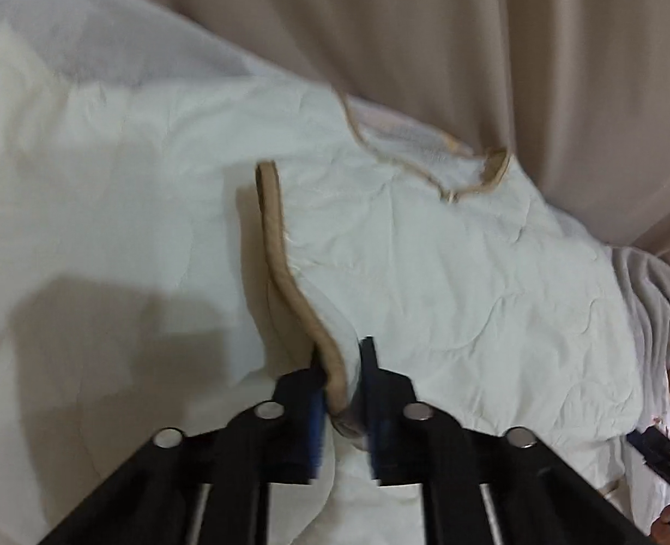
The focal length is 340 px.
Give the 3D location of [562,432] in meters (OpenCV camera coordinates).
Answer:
(0.196, 0.142, 0.217)

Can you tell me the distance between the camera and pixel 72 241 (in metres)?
0.148

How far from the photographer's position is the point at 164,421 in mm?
133

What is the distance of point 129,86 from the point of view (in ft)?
0.622

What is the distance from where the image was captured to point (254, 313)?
166 mm

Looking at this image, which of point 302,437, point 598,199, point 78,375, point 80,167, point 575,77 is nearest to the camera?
point 302,437

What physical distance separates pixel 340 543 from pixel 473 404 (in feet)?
0.402

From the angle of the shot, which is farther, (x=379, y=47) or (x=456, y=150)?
(x=456, y=150)

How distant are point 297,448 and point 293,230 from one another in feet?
0.465

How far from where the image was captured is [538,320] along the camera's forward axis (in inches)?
9.91

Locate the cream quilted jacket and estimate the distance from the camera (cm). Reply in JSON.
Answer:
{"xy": [427, 276], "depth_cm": 22.0}

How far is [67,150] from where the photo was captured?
6.23 inches

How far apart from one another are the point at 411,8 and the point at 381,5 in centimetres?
2.3

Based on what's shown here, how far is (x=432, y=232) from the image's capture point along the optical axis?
0.236 m

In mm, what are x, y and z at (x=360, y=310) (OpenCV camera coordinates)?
(14, 21, 188)

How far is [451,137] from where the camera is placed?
30.1 centimetres

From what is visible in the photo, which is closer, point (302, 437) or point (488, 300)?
point (302, 437)

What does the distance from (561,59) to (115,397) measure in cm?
39.2
